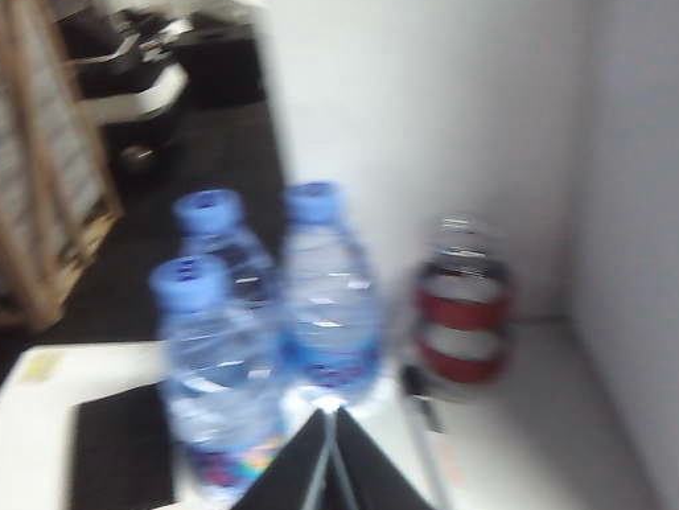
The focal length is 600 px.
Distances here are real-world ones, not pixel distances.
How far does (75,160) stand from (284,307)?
6.557 feet

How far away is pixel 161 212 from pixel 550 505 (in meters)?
2.205

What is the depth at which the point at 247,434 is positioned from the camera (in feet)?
1.174

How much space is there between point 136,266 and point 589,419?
1890 mm

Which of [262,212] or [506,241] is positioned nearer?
[506,241]

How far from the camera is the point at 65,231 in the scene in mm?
2040

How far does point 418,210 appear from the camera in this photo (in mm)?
450

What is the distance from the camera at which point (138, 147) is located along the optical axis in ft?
8.706

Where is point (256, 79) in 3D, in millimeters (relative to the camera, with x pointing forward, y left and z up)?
(3376, 460, 974)

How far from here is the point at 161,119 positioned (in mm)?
2652

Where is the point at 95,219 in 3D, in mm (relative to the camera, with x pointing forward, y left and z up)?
(2267, 922, 132)

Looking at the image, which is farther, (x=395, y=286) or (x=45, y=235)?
(x=45, y=235)

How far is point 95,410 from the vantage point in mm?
451

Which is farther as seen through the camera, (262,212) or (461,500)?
(262,212)

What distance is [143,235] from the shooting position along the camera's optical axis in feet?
7.389

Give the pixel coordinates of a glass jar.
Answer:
[461, 305]

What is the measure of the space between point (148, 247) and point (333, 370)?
6.193ft

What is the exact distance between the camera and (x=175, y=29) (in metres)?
3.405
